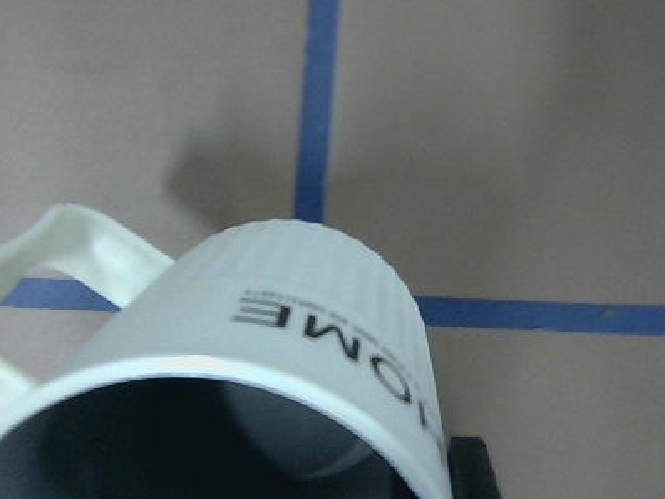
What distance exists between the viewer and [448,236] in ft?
0.764

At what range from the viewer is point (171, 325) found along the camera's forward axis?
134 mm

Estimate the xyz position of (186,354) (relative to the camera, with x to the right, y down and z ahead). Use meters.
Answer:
(-0.022, 0.016, 0.124)

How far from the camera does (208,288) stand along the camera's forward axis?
0.147m

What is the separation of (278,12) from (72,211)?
0.079m

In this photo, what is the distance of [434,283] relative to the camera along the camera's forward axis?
0.239 meters

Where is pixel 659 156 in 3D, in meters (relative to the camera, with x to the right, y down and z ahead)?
(0.096, -0.027, 0.224)

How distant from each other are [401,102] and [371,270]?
67 millimetres

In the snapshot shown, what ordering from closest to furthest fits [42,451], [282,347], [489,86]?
[282,347]
[42,451]
[489,86]

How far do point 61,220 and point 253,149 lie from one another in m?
0.055

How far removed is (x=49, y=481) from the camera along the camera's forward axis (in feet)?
0.554

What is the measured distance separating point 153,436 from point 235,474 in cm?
2.9

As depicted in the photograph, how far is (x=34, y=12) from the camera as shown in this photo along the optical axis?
0.219 m

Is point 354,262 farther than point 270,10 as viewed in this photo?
No

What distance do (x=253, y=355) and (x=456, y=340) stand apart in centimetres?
12.8

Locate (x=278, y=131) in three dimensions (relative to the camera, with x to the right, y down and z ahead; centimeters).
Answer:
(-1.5, -3.4, 22.5)

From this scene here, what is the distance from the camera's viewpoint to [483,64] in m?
0.218

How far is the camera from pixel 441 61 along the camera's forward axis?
8.57 inches

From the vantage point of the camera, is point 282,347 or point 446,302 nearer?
point 282,347

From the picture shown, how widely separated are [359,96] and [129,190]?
0.072 metres

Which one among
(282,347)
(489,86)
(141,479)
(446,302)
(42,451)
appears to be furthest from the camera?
(446,302)

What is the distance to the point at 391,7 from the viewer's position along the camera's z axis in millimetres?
214

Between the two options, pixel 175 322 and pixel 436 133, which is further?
pixel 436 133
